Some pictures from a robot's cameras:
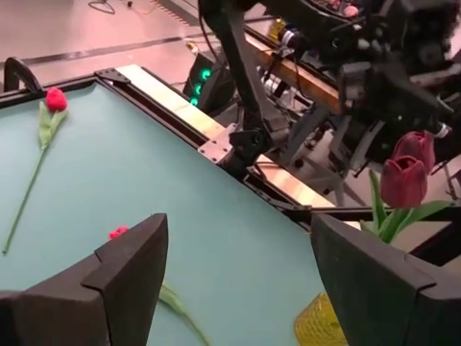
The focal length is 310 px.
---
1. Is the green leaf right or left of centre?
right
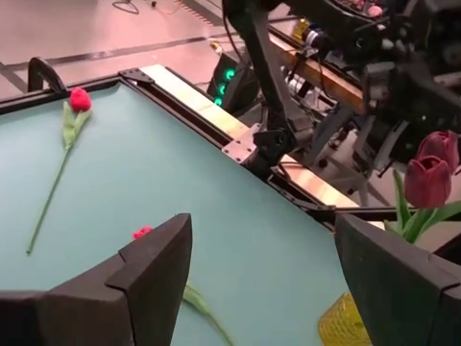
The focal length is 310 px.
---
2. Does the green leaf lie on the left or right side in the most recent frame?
right
